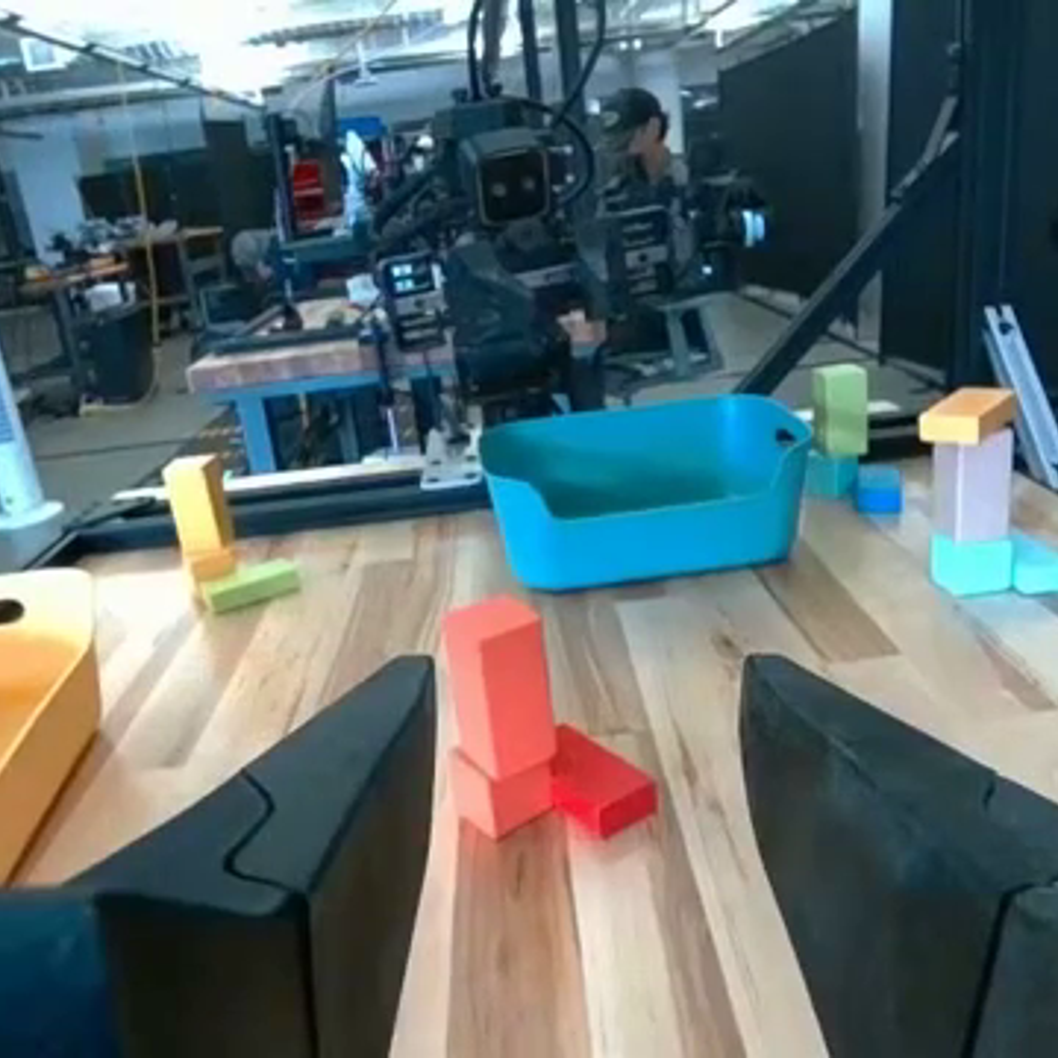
### What is the real-world size of the orange block at (495,630) at its longest in cm? Round it. Number only.
7

### How far away does the orange block at (495,630) sit from the point where this was shot in cm? Round it. Number only.
35

### Can you estimate how wide the orange block at (495,630) actually is in cm? Round it. Number only.
4

